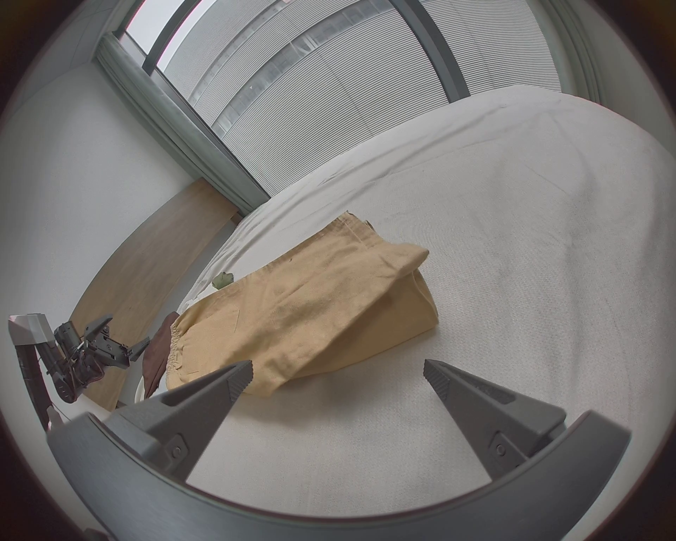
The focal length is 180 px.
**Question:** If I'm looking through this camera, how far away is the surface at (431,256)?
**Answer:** roughly 161 millimeters

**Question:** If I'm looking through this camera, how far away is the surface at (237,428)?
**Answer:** roughly 154 millimeters

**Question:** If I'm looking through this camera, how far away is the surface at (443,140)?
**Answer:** roughly 311 millimeters

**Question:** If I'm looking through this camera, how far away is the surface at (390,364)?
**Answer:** roughly 120 millimeters

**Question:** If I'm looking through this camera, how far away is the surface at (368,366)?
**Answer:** roughly 129 millimeters

